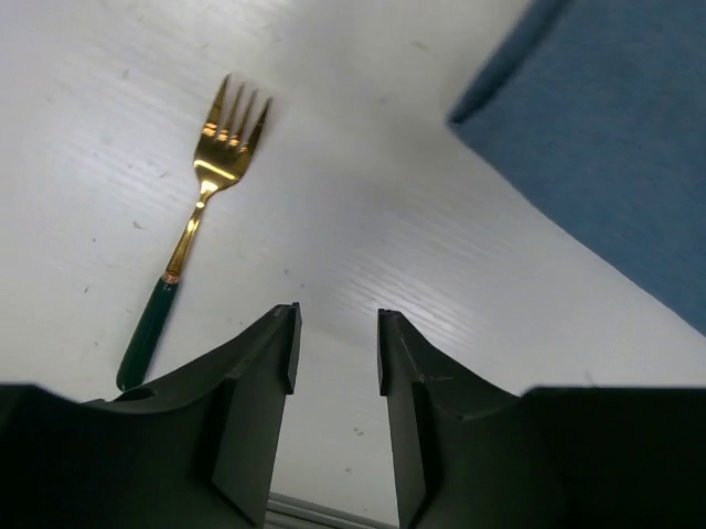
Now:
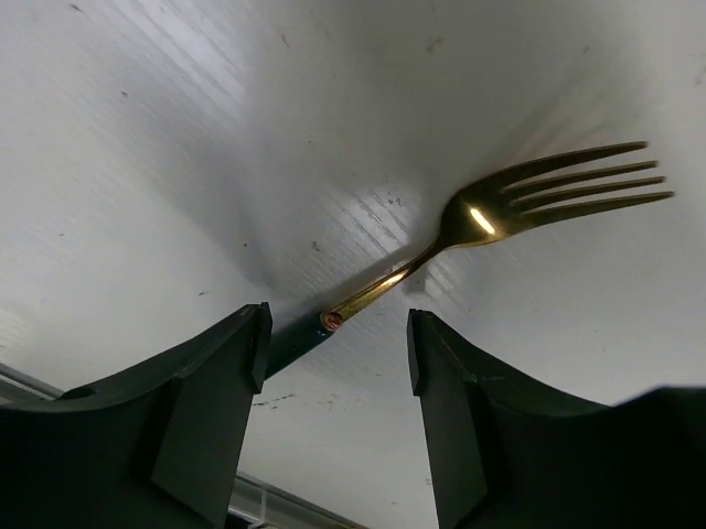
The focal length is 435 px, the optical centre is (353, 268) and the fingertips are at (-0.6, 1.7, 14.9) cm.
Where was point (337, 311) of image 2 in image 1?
[168, 266]
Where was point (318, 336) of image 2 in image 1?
[167, 292]
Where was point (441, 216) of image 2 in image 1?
[194, 170]
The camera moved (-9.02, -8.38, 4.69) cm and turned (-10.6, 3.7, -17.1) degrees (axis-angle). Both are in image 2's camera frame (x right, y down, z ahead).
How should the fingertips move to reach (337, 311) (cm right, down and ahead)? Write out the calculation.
In image 1: (168, 266)
Lens distortion: small
Corrected for the turn = (168, 266) rotated by (10.6, -3.7, 17.1) degrees = (150, 122)
Shift in y = 122 - 311 = -189 px
Pixels from centre = 122 - 268 = -146 px
Depth = (focal length * move down - pixels from centre * move ahead) / shift = (435 * (-8.38) - (-146) * 4.69) / (-189) = (-3645.3 - (-684.74)) / (-189) = -2960.56 / (-189) = 15.7 cm
Right of the camera = (x - centre x) * depth / focal length = (337 - 353) * 15.7 / 435 = -0.6 cm
Down from the camera = (y - centre y) * depth / focal length = (311 - 268) * 15.7 / 435 = 1.6 cm
Offset = (right, down, depth) - fingertips = (-0.6, 1.6, 15.7) - (-0.6, 1.7, 14.9) = (0.0, -0.1, 0.8) cm
If I closed now, would that point be between the fingertips? maybe
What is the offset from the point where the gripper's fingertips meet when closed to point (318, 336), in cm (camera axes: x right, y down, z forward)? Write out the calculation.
In image 1: (167, 292)
Lens distortion: small
Corrected for the turn = (167, 292) rotated by (10.6, -3.7, 17.1) degrees = (143, 149)
Shift in y = 149 - 336 = -187 px
Pixels from centre = 149 - 268 = -119 px
Depth = (focal length * move down - pixels from centre * move ahead) / shift = (435 * (-8.38) - (-119) * 4.69) / (-187) = (-3645.3 - (-558.11)) / (-187) = -3087.19 / (-187) = 16.5 cm
Right of the camera = (x - centre x) * depth / focal length = (318 - 353) * 16.5 / 435 = -1.3 cm
Down from the camera = (y - centre y) * depth / focal length = (336 - 268) * 16.5 / 435 = 2.6 cm
Offset = (right, down, depth) - fingertips = (-1.3, 2.6, 16.5) - (-0.6, 1.7, 14.9) = (-0.7, 0.9, 1.6) cm
If I closed now, would that point be between the fingertips? maybe
